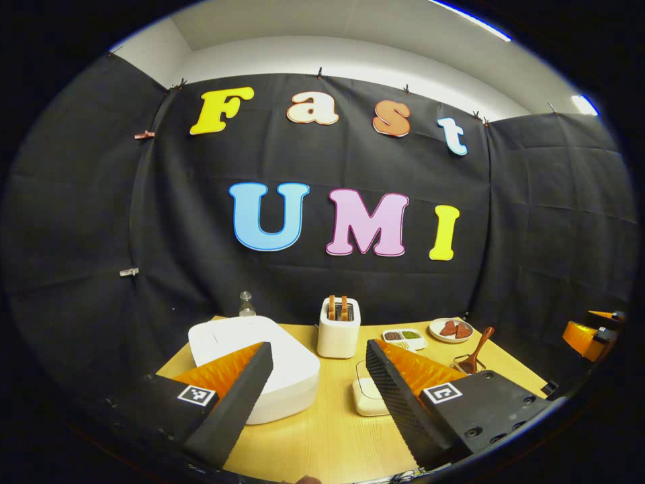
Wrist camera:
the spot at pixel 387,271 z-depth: 89.3 cm
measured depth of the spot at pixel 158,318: 77.0 cm
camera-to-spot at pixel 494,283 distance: 74.7 cm
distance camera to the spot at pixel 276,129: 82.3 cm
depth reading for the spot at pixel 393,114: 82.3 cm
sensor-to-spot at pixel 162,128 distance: 72.8 cm
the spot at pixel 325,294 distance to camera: 89.5 cm
